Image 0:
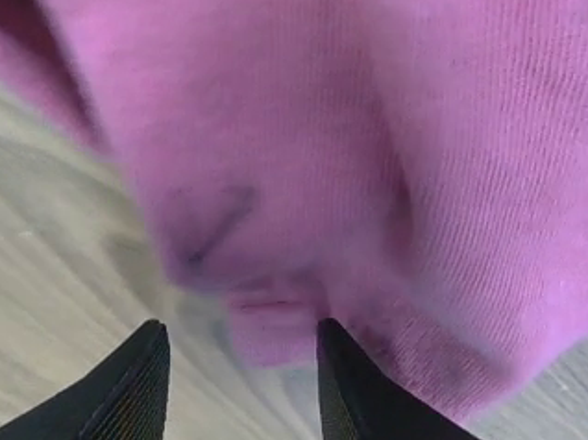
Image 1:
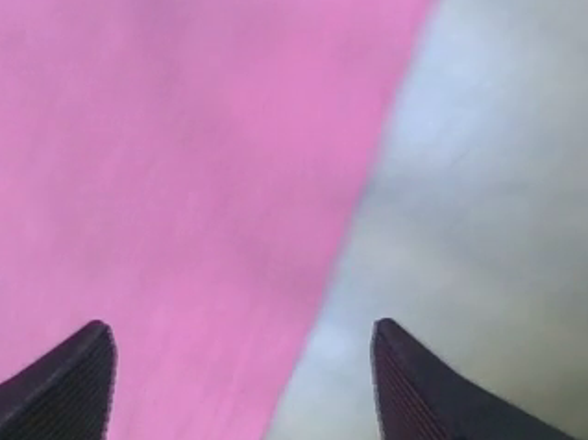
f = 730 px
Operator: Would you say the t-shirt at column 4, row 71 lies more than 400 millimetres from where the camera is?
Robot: no
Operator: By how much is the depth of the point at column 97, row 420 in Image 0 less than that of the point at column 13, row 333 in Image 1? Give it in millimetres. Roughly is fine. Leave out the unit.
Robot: 172
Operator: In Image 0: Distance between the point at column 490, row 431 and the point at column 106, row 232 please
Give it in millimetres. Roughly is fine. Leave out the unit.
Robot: 102
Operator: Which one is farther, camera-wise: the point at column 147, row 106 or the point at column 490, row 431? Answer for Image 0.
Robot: point at column 490, row 431
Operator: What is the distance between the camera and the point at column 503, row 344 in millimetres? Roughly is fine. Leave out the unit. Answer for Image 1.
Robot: 274
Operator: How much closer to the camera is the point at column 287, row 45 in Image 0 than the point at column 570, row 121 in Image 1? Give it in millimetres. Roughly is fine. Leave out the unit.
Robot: 158
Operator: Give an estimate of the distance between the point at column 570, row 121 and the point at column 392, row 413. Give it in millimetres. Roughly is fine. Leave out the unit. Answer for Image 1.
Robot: 160
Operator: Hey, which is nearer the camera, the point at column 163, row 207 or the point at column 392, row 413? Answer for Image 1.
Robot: point at column 392, row 413
